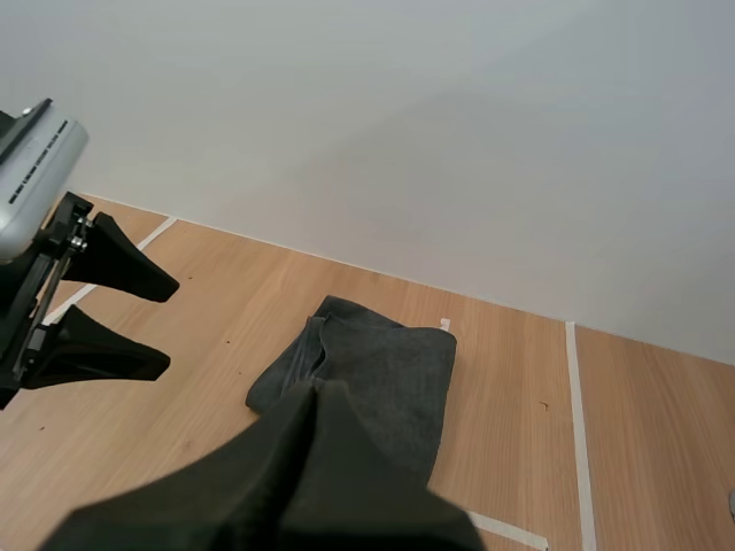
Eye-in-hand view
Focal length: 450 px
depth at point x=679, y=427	49cm
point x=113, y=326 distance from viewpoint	52cm
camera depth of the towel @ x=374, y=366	49cm
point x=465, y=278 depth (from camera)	61cm
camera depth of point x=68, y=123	23cm
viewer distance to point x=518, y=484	42cm
